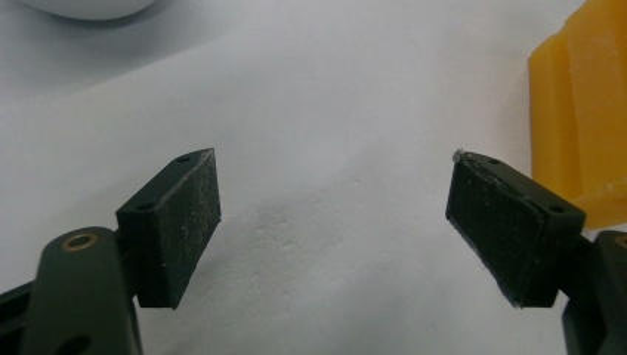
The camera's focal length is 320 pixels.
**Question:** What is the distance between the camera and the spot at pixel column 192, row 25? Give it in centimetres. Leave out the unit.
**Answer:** 16.5

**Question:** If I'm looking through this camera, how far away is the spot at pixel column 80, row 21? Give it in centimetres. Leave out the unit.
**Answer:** 15.6

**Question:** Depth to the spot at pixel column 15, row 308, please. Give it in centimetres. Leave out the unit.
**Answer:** 6.2

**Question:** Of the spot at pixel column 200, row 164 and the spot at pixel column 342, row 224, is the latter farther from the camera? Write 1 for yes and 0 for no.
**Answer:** 1

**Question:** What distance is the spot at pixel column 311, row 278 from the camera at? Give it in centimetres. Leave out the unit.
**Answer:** 12.2

